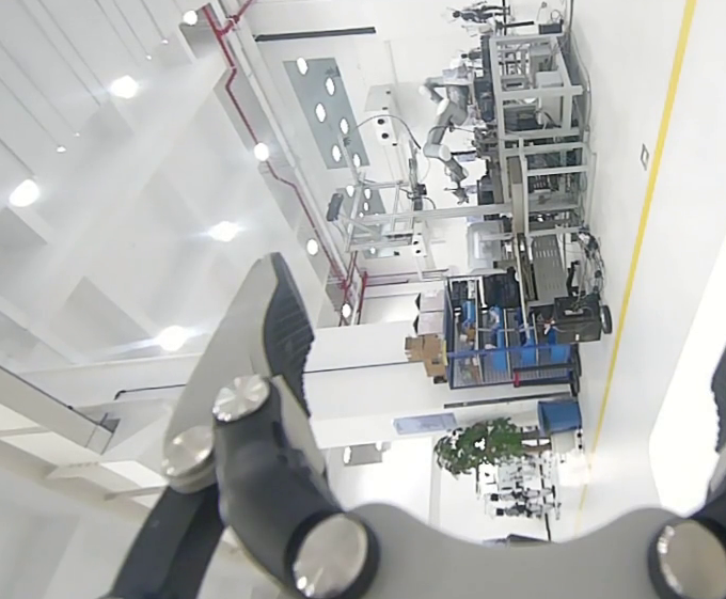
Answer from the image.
**Question:** Tell me if pixel (x=285, y=128) is nearer to the camera than 300cm.
**Answer:** No

**Question:** How far does pixel (x=604, y=25) sit from pixel (x=549, y=396)? Measure in cm. Tell me briefly.
**Answer:** About 438cm.

**Question:** Which is the closer of the two, pixel (x=604, y=25) or pixel (x=116, y=74)? Tell me briefly.
**Answer:** Should be pixel (x=604, y=25).

**Question:** How far away from the viewer does pixel (x=154, y=547) sit? Measure in cm. Tell me briefly.
**Answer:** The depth is 9cm.

**Question:** Camera distance of pixel (x=603, y=108)? Measure in cm. Tell me briefly.
**Answer:** About 312cm from the camera.

**Question:** Is it pixel (x=262, y=334) or pixel (x=549, y=396) that's farther from the camera? Tell me briefly.
**Answer:** My answer is pixel (x=549, y=396).

**Question:** Calculate the distance from pixel (x=603, y=108) to pixel (x=262, y=334). Measure in cm. Tell me briefly.
**Answer:** The distance is about 380cm.

**Question:** Could you work out the distance between pixel (x=285, y=128) and pixel (x=116, y=74)? Measure in cm. Tell me briefly.
**Answer:** About 322cm apart.

